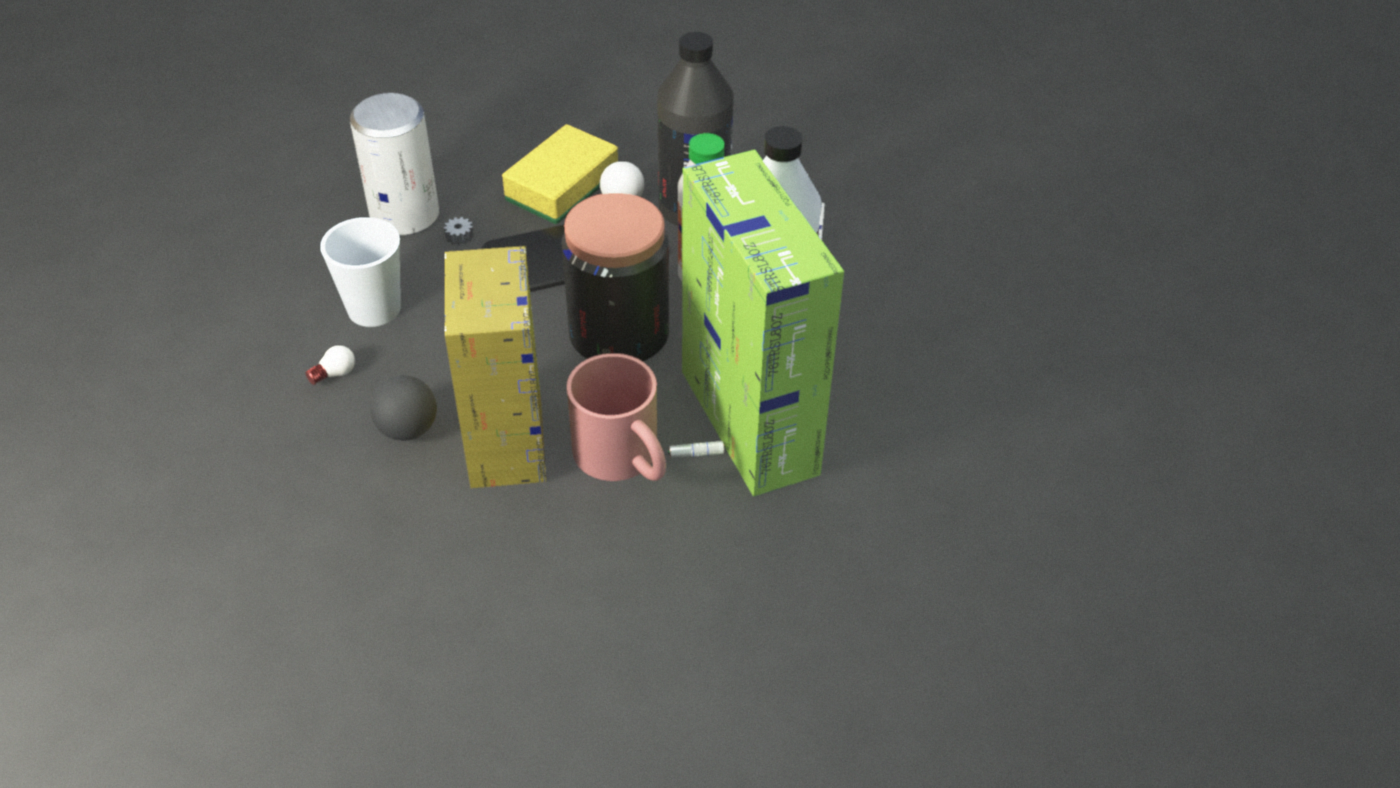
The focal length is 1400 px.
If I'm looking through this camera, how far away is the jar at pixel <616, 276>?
1.14 meters

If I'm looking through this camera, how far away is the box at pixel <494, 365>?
1.03 meters

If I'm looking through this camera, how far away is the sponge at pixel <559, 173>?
1.35 meters

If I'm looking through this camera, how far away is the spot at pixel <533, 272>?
1.29 meters

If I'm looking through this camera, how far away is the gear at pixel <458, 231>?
1.32 meters

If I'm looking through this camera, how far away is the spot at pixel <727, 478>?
1.14 meters

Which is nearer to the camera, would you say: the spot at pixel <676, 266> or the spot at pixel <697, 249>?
the spot at pixel <697, 249>

